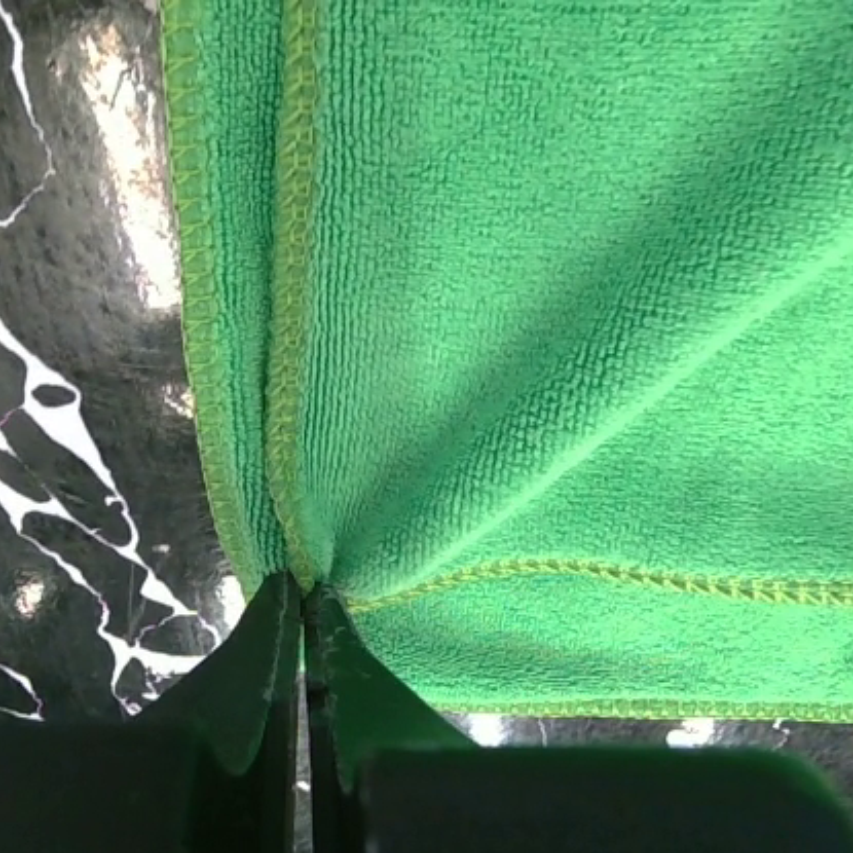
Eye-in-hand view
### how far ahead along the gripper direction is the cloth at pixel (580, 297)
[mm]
20

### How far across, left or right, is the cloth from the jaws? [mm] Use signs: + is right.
42

